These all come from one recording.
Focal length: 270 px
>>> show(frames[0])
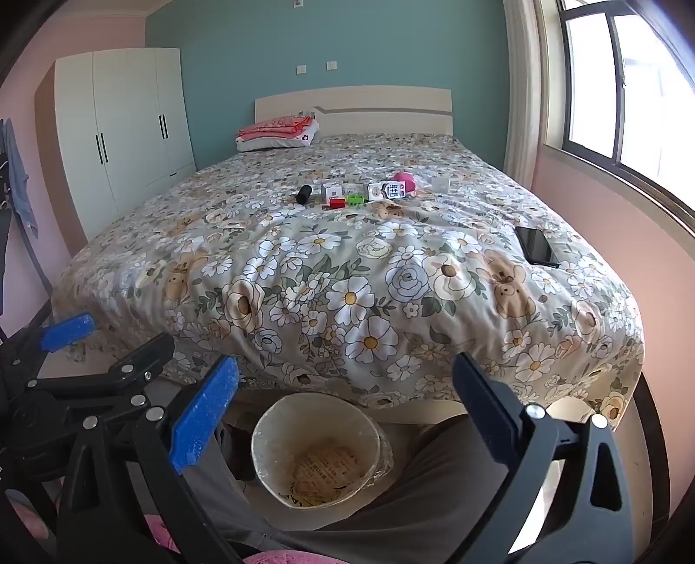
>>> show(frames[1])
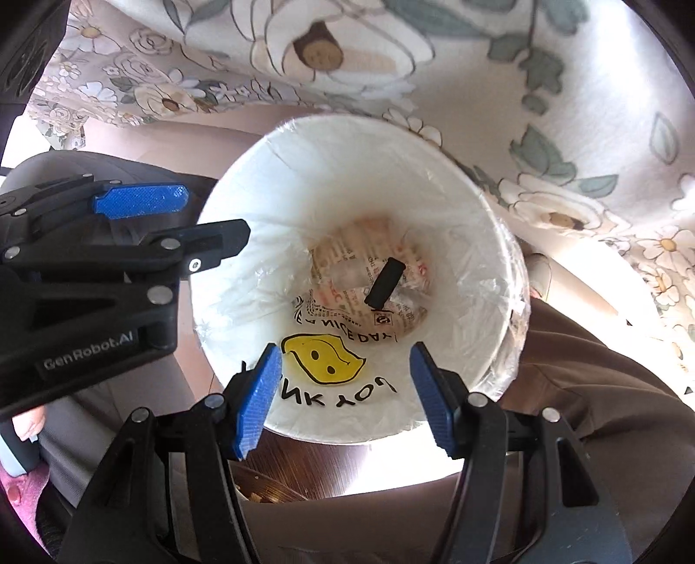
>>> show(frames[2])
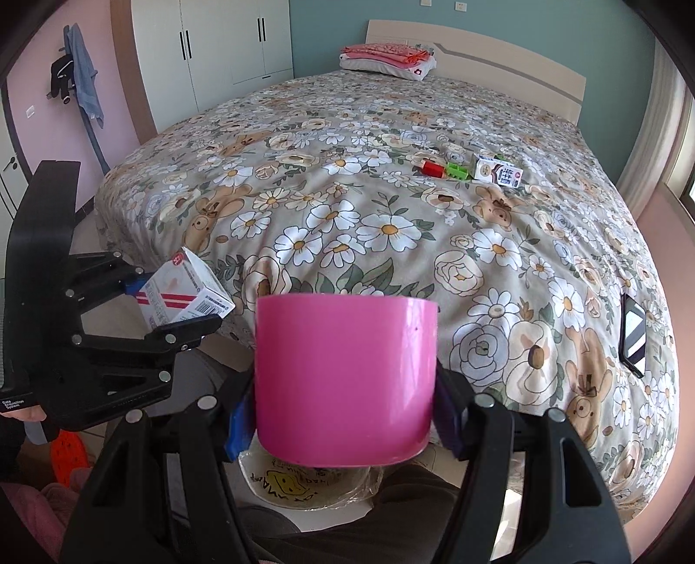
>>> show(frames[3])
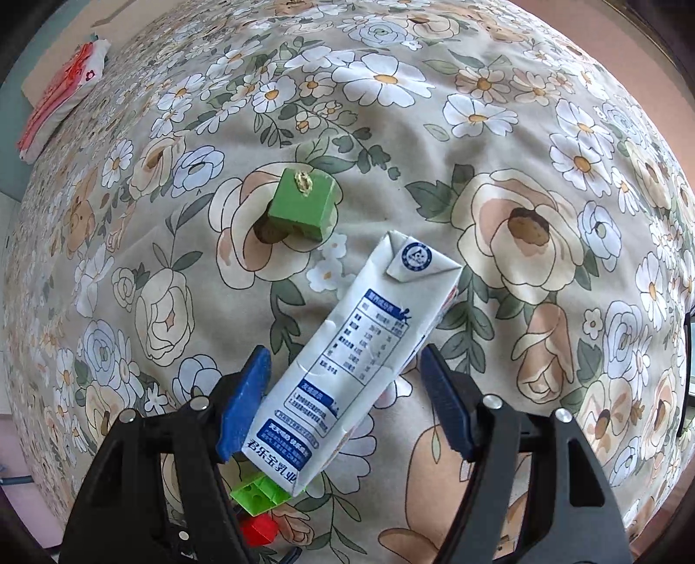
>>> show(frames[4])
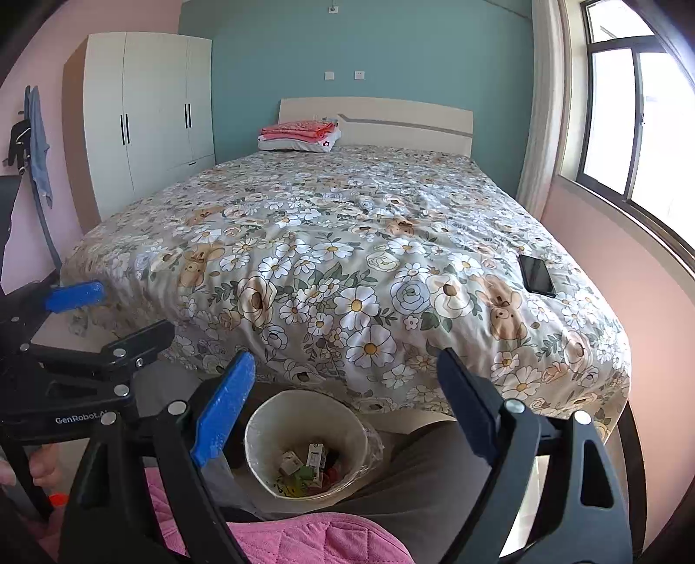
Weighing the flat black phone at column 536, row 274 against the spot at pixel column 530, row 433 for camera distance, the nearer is the spot at pixel column 530, row 433.
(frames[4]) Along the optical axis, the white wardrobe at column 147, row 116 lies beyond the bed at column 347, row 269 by 1.017m.
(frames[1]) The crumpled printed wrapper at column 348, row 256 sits 0.411m from the camera.
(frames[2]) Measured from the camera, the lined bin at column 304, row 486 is 0.470m away.
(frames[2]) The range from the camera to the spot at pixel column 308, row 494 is 0.410m.
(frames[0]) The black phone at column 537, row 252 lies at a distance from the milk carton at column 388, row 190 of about 0.434m.
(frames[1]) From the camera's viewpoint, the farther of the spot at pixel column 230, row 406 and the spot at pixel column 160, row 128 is the spot at pixel column 160, row 128.
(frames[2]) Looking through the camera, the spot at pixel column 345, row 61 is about 1.445m away.
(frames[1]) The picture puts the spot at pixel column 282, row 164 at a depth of 0.213m.
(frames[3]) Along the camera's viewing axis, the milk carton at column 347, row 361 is 0.098m out.
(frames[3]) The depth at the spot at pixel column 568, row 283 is 0.117m.
